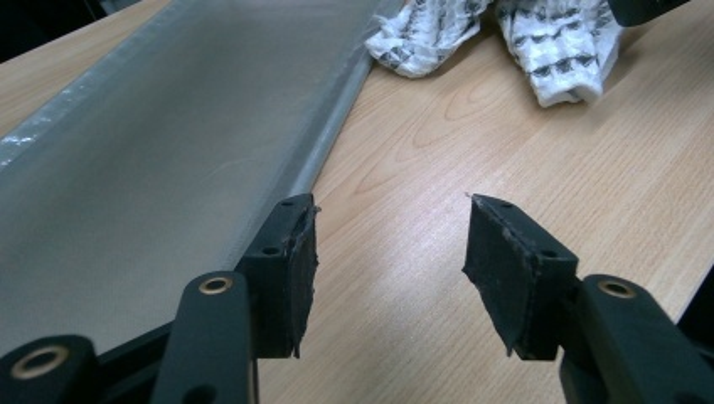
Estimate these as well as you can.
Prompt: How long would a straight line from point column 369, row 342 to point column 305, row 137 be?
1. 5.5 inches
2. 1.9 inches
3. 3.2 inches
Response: 1

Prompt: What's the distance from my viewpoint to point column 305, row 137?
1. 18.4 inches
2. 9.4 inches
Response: 2

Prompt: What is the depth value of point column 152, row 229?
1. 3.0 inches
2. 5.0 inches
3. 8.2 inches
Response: 3

